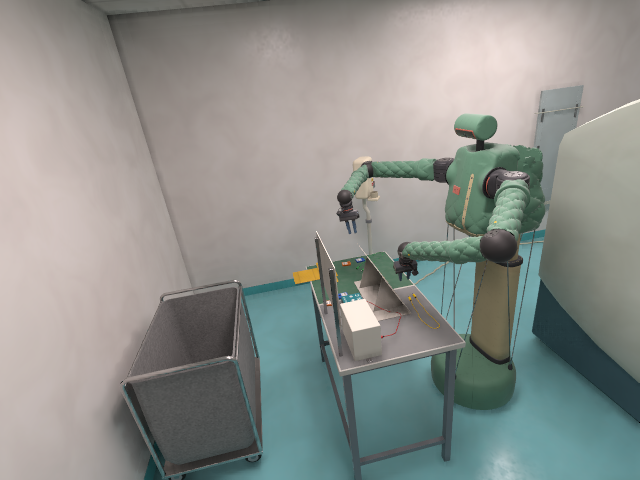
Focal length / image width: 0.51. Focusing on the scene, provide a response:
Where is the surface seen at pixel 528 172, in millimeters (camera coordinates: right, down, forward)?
(1031, -334, 1675)

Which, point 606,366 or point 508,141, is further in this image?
point 508,141

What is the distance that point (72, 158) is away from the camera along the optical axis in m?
1.788

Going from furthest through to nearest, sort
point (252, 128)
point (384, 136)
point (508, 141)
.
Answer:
point (508, 141), point (384, 136), point (252, 128)

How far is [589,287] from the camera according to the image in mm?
2027

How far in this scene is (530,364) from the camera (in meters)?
2.454

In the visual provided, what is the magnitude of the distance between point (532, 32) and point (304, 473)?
4180 mm

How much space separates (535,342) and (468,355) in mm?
744

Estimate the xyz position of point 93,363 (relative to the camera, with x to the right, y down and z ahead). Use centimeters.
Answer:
(-109.9, 59.9, 164.5)

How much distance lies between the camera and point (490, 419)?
210.5 cm

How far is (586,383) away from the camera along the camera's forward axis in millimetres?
2258

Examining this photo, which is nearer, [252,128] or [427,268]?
[252,128]

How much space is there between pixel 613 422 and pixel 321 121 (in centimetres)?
304.6

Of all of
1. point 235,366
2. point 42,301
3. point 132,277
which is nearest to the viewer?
point 42,301

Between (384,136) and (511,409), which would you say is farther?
(384,136)

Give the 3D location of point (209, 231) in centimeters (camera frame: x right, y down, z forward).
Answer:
(-111.5, -8.6, 342.0)

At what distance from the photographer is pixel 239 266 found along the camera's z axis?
3.625 m

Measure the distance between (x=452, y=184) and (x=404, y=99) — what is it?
5.770ft

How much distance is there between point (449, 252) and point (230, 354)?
6.270 feet

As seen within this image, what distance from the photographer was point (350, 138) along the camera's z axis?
10.925ft

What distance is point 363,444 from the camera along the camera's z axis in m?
2.053

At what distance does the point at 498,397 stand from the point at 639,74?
3921 millimetres

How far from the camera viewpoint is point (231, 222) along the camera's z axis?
342.7 centimetres
